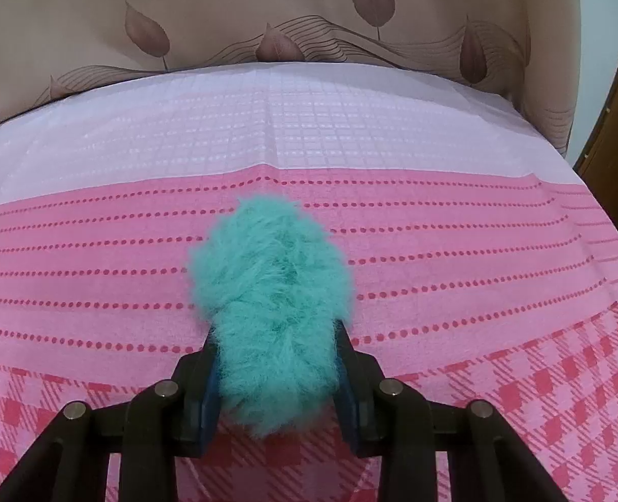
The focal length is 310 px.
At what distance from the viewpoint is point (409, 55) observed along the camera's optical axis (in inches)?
13.36

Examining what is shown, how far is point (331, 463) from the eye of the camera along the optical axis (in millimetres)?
100

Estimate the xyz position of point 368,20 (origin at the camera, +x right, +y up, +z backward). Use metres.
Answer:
(0.078, 0.274, -0.302)

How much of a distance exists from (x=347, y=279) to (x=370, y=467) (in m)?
0.084

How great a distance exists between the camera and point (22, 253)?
0.142 m

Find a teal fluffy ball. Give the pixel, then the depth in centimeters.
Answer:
(271, 290), 12.8 centimeters

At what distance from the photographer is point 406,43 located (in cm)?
32.7

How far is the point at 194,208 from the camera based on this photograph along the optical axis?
0.173 metres

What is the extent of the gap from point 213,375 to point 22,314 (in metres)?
0.130

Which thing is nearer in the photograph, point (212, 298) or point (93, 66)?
point (212, 298)

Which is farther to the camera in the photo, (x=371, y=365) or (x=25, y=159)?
(x=25, y=159)

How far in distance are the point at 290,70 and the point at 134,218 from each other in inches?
9.99

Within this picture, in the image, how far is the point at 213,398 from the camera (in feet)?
0.272

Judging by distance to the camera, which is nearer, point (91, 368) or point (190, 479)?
point (190, 479)

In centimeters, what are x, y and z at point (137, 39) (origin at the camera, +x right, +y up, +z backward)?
(-19.7, 25.4, -27.3)

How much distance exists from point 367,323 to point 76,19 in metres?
0.439

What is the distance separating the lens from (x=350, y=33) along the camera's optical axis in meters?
0.315

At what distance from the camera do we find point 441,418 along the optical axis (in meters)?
0.072
